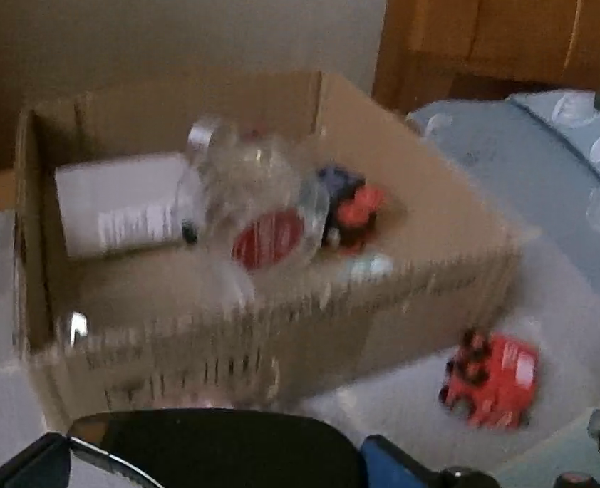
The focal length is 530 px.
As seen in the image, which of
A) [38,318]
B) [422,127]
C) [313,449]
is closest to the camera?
[313,449]

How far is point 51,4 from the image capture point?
69.4cm

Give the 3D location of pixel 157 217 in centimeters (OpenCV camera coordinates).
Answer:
(-8.0, -1.6, 29.1)

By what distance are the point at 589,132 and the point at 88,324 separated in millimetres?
782

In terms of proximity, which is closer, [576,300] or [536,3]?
[576,300]

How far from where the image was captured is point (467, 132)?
766 millimetres

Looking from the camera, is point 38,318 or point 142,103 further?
point 142,103

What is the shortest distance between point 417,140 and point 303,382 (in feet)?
0.591

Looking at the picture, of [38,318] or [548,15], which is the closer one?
[38,318]

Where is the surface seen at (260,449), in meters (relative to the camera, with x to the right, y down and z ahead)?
(-0.009, 0.053, 0.131)

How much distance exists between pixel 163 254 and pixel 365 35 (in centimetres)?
77.9

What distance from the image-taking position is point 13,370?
0.820 ft

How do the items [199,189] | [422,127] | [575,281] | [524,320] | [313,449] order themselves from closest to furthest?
[313,449] < [199,189] < [524,320] < [575,281] < [422,127]

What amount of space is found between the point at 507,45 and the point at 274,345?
31.50 inches

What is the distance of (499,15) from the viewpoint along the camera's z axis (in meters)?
0.781

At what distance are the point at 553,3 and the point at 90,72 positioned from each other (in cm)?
80.9

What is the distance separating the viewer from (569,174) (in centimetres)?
73.1

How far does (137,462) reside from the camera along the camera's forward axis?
0.121 metres

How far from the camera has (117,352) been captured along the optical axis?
7.38 inches

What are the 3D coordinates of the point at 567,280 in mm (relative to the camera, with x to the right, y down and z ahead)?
(212, 22, 380)

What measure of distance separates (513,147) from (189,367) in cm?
69.3

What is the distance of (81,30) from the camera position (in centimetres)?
74.1

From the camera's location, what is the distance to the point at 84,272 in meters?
0.293
